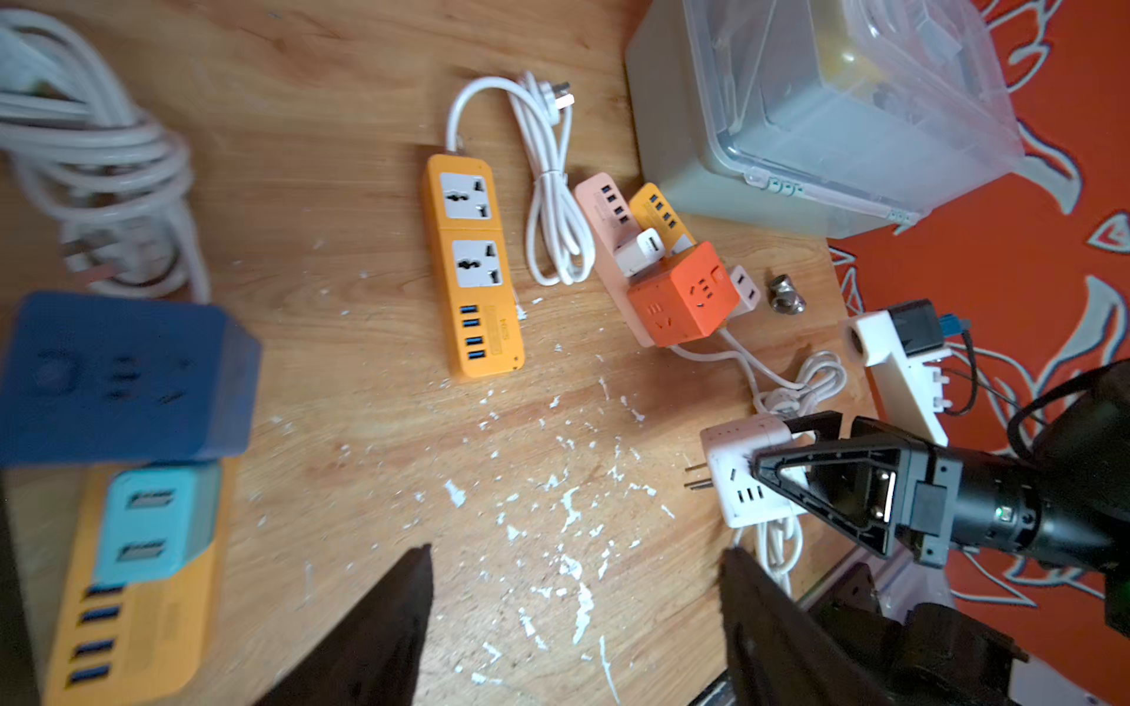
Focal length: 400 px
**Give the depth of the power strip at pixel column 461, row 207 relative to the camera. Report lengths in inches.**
Approximately 11.6 in.

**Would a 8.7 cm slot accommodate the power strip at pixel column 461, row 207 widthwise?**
Yes.

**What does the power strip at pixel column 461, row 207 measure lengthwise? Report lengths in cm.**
Approximately 15.8 cm.

